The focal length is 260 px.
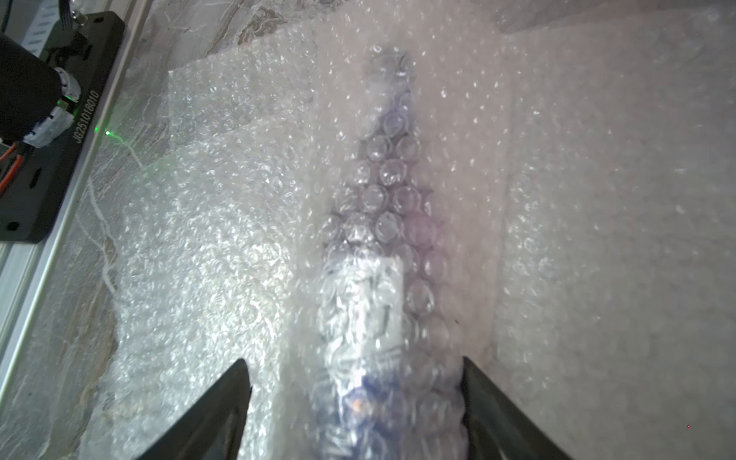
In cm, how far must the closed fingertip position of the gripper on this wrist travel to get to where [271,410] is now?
6.3

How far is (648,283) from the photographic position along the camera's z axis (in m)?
0.118

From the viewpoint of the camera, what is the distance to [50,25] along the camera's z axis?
0.215 metres

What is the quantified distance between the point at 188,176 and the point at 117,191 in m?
0.057

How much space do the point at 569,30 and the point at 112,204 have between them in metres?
0.320

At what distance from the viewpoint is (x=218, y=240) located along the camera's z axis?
0.159 m

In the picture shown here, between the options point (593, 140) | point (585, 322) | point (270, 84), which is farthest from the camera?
point (270, 84)

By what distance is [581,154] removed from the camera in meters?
0.138

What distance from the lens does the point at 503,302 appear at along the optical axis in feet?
0.409

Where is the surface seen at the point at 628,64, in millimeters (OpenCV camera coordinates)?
(158, -87, 147)

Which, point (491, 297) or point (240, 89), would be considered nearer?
point (491, 297)

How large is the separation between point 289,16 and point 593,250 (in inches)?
9.79

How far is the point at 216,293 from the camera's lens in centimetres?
15.0

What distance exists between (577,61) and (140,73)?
319 millimetres

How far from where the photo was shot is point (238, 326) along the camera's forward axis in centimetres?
14.3

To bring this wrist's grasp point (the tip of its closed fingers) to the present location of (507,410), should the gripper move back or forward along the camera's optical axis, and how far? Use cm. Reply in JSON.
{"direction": "back", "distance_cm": 2.8}

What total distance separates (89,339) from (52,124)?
0.476ft

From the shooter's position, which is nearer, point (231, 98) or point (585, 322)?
point (585, 322)

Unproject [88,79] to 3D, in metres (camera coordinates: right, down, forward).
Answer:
(-0.211, -0.109, 0.205)

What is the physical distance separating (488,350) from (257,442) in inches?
4.67

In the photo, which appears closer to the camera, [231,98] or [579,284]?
[579,284]

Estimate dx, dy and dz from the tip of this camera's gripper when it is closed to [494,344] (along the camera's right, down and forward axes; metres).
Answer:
(0.065, 0.001, 0.025)

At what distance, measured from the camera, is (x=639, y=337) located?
11.3 centimetres

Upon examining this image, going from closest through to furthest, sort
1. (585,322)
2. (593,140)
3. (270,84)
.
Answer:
(585,322) < (593,140) < (270,84)

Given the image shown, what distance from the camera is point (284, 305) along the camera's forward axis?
0.463 ft

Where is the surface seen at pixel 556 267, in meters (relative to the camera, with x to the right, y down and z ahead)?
(0.099, 0.019, 0.125)

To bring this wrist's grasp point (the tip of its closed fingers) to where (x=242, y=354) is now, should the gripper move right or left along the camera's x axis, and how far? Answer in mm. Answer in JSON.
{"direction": "left", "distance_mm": 60}
